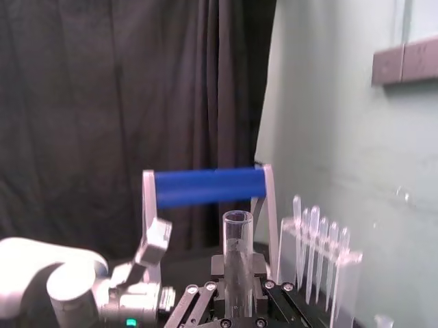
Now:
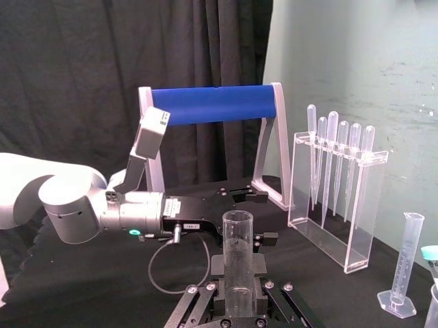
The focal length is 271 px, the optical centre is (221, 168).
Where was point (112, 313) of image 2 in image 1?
out of view
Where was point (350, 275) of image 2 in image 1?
out of view
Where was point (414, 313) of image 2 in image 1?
out of view
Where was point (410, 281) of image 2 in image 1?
out of view
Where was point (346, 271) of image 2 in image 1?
out of view
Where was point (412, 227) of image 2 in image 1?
out of view
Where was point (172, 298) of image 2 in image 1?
out of view
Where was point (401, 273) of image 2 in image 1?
out of view
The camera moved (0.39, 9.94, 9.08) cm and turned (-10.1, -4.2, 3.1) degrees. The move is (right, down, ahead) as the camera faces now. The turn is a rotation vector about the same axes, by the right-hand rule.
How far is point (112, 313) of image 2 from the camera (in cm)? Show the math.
Same point in image 1: out of view, so can't triangulate
Depth by eye ≈ 35.0 cm
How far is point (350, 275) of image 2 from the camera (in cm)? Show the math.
Same point in image 1: out of view, so can't triangulate
Depth by eye ≈ 40.3 cm
